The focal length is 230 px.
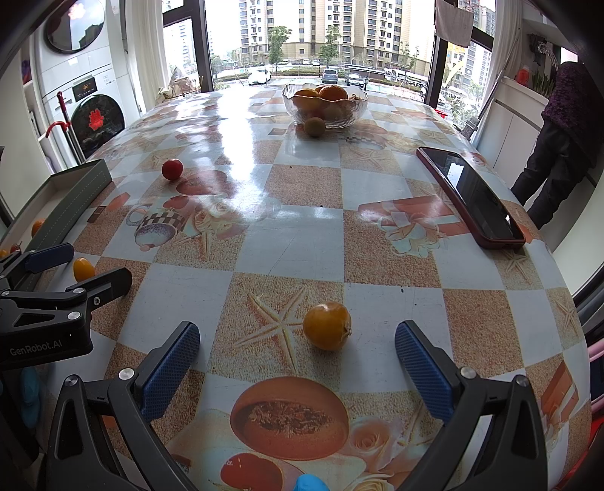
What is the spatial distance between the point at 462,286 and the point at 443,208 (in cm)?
8.4

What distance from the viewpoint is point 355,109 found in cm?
25.3

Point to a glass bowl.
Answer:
(325, 104)

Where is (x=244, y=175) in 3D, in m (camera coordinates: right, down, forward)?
(-0.049, -0.078, 0.205)

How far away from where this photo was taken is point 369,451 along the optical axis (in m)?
0.07

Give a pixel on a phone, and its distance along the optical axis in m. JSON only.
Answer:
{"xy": [470, 194], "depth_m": 0.178}

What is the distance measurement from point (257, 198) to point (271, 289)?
0.09 meters

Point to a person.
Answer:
(559, 143)

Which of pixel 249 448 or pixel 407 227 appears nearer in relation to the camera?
pixel 249 448

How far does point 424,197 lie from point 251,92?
1.633 ft

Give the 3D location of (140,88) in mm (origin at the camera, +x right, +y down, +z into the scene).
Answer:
(-1272, -1392, 1183)

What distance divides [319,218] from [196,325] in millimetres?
110

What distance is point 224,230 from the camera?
16.0cm

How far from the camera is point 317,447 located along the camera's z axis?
0.08 m

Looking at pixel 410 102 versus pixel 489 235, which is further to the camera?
pixel 410 102

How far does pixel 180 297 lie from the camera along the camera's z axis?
12.7 cm

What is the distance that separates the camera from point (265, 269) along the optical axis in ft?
0.46

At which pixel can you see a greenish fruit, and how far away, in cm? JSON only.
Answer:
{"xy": [314, 126], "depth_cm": 24.7}

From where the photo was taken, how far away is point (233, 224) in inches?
6.44

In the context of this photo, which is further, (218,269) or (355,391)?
(218,269)

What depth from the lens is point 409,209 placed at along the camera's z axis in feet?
0.57
